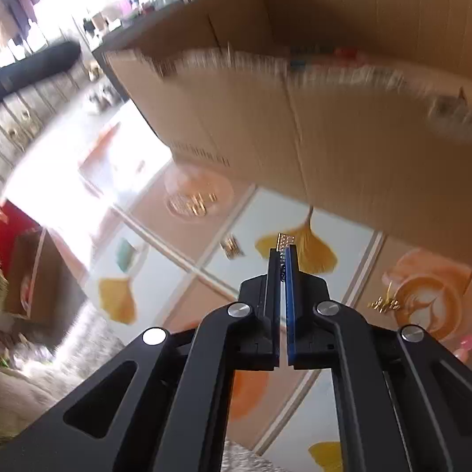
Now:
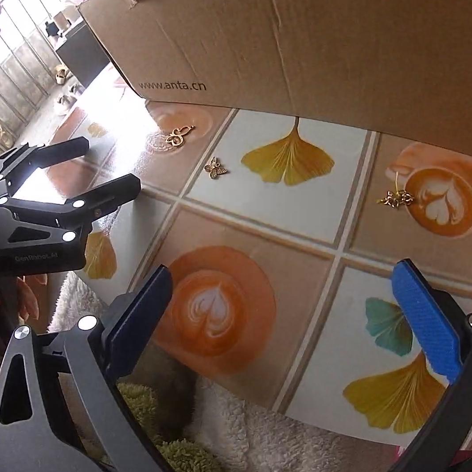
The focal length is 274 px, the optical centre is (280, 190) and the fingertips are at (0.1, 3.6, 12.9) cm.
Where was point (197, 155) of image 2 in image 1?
[216, 227]
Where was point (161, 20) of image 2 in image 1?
[187, 100]
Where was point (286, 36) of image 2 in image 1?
[306, 148]
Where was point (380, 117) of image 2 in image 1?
[387, 223]
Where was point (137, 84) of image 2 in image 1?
[164, 139]
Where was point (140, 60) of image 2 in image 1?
[167, 123]
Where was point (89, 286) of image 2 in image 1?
[110, 324]
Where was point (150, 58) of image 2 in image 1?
[177, 125]
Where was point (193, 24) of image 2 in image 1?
[218, 114]
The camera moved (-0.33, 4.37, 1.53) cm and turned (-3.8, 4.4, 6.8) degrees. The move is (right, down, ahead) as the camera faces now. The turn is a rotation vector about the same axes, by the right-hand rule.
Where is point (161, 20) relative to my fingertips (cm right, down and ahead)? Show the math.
In image 1: (187, 100)
Lens distortion: too large to triangulate
Estimated depth ≈ 12.4 cm
Right of the camera ≈ -6.8 cm
Down from the camera ≈ -9.8 cm
Offset = (right, down, depth) − fingertips = (-6.8, -9.8, 12.4) − (0.1, 3.6, 12.9) = (-6.9, -13.4, -0.5) cm
Would the fingertips close on that exact spot? no
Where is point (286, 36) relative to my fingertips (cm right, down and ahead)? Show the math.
In image 1: (306, 148)
Lens distortion: too large to triangulate
Estimated depth ≈ 11.4 cm
Right of the camera ≈ 0.3 cm
Down from the camera ≈ -7.2 cm
Offset = (right, down, depth) − fingertips = (0.3, -7.2, 11.4) − (0.1, 3.6, 12.9) = (0.2, -10.8, -1.5) cm
Would the fingertips close on that exact spot? no
